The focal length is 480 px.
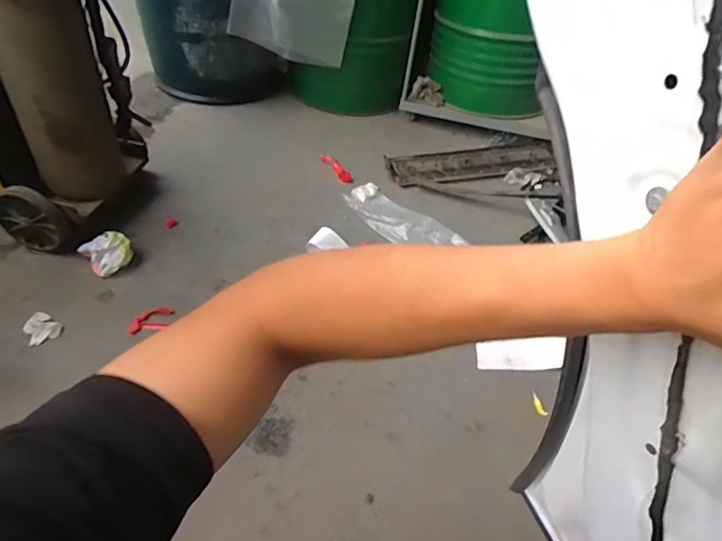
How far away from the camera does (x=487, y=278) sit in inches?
10.69

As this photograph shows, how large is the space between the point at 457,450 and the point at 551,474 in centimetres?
55.4

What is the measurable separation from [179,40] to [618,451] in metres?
2.035

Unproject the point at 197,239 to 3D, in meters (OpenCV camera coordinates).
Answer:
(-0.483, -0.091, 1.426)

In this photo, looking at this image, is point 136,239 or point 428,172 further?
point 428,172

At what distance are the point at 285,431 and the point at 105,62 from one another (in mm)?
1049

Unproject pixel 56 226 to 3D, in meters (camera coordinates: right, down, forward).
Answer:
(-0.798, -0.116, 1.263)

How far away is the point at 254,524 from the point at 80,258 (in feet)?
2.758

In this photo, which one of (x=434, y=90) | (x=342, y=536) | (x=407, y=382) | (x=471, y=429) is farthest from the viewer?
(x=434, y=90)

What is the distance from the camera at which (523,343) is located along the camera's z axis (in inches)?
48.15

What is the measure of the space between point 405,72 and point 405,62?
4.3cm

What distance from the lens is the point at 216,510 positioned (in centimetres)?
92.0

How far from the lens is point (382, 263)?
299mm

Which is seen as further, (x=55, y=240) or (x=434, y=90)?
(x=434, y=90)

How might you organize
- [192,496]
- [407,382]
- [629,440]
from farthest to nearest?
[407,382] → [629,440] → [192,496]

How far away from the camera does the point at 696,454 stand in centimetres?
28.6

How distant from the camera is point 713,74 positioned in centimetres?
23.0

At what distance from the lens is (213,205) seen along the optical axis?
1.500 meters

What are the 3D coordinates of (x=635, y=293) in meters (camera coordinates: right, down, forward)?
(0.136, 0.011, 0.238)

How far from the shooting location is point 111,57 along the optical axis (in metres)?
1.273

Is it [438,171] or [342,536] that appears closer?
[342,536]

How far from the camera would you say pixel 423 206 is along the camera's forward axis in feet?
5.672

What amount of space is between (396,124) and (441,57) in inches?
19.60
